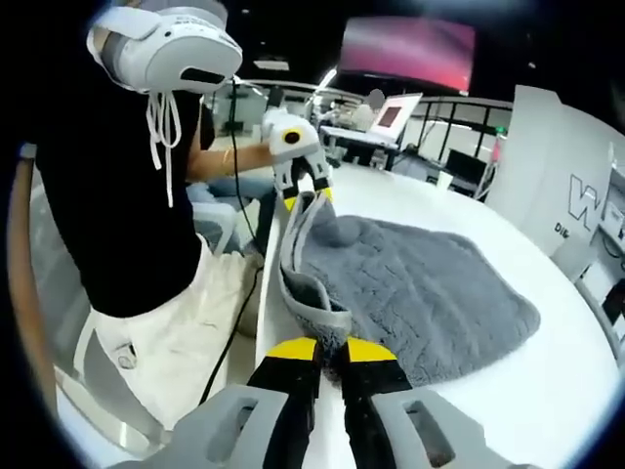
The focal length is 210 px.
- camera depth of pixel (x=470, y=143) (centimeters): 294.4
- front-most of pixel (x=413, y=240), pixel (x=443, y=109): pixel (x=413, y=240)
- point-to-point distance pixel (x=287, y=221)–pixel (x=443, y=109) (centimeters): 526.2
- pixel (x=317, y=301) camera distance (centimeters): 13.8
